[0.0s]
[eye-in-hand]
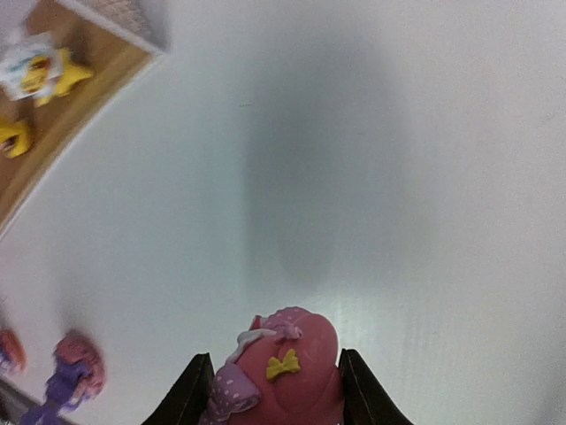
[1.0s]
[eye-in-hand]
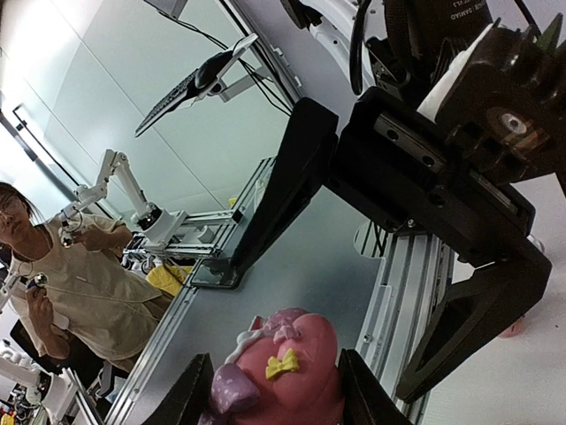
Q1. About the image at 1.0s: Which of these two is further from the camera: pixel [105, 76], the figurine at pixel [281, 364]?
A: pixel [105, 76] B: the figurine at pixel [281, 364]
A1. A

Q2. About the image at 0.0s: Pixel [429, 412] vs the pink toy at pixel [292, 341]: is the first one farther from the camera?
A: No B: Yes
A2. B

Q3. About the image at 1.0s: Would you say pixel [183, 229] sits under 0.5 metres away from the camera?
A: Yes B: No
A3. B

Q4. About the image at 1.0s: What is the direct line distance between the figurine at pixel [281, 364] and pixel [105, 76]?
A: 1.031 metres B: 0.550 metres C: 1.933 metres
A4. C

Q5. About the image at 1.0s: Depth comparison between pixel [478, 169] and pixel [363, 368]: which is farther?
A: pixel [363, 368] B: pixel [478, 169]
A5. B

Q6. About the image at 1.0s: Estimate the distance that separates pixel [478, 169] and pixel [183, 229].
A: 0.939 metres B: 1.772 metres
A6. A

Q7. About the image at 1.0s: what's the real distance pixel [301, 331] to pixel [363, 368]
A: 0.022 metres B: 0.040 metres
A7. A

